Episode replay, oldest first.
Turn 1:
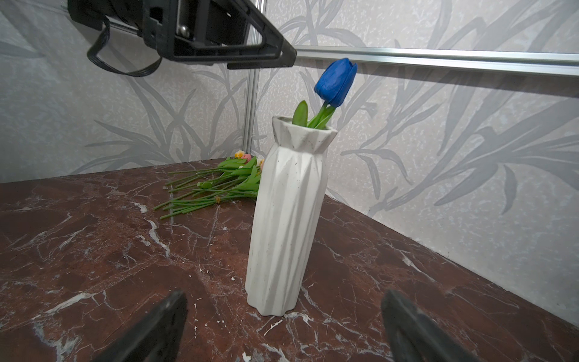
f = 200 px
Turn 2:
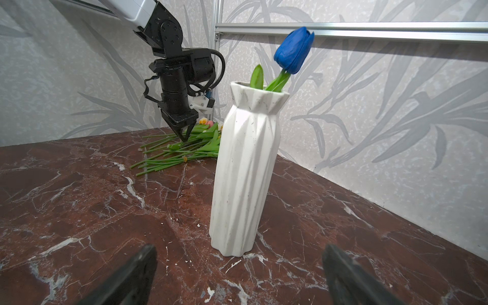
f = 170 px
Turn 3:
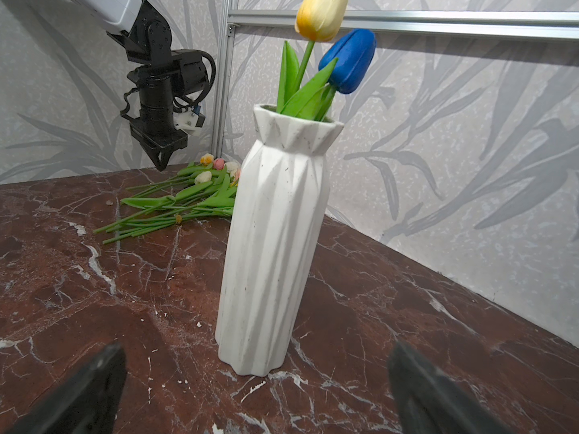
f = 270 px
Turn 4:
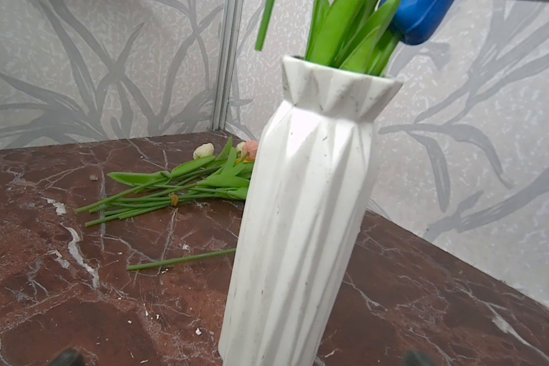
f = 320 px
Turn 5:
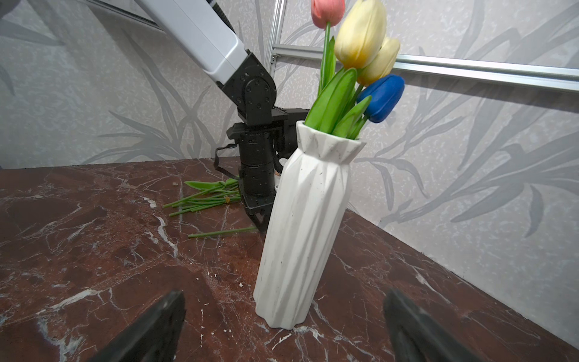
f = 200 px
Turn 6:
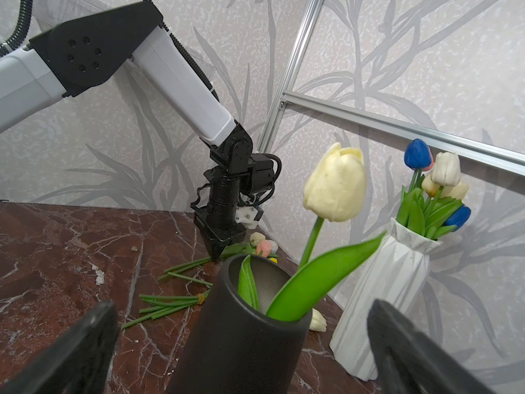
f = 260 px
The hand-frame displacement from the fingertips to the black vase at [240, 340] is 2 millimeters to the right, 82 millimeters down and 40 millimeters forward.
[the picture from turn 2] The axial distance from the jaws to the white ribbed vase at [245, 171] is 117 millimeters.
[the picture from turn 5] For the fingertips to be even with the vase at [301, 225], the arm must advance 108 millimeters.
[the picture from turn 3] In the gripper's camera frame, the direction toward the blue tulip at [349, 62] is up.
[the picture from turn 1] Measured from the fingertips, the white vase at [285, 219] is 129 millimeters away.
